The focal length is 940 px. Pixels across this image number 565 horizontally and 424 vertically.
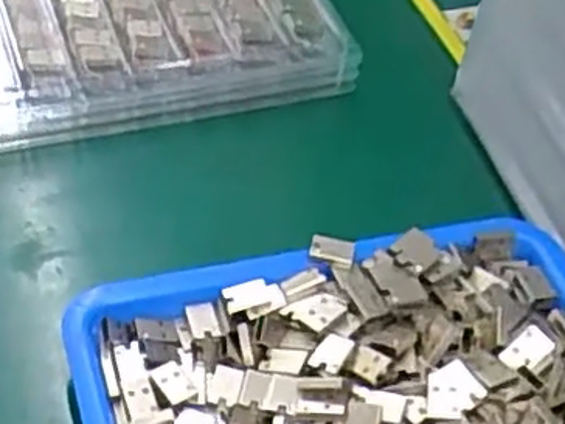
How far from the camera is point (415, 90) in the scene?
0.532 meters

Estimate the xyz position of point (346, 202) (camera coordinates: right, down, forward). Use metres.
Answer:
(0.033, -0.004, 0.531)

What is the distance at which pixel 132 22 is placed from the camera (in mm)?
507

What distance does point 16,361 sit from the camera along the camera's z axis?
384 mm

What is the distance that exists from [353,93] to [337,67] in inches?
0.88

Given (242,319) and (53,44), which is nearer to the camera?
(242,319)

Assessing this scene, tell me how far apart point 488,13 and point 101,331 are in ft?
0.821

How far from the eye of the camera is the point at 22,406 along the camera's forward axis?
0.373 m

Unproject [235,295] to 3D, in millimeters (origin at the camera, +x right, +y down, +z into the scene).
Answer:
(-20, 35, 393)

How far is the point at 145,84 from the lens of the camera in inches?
18.77

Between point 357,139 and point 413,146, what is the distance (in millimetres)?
29

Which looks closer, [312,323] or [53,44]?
[312,323]

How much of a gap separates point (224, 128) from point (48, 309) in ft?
0.514

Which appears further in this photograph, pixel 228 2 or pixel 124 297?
pixel 228 2

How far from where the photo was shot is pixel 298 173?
0.530 m

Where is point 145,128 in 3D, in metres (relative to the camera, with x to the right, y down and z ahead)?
(-0.073, -0.044, 0.496)

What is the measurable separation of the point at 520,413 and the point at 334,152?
0.207 m

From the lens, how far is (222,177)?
1.708 ft

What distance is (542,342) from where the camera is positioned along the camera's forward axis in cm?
37.6

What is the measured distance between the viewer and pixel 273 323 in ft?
1.269

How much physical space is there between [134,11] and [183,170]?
0.299ft
